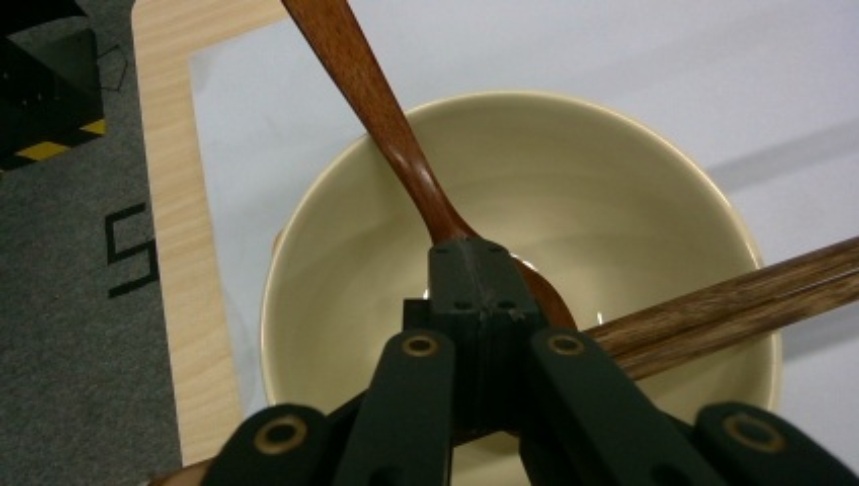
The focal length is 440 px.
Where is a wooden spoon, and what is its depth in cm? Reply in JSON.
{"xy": [367, 94], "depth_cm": 11.6}
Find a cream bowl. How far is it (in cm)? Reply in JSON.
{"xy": [568, 183], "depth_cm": 14.1}
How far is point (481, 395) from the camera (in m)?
0.080
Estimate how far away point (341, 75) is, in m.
0.116
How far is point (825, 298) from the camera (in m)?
0.090
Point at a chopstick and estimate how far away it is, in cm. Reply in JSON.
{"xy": [681, 329], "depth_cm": 9.1}
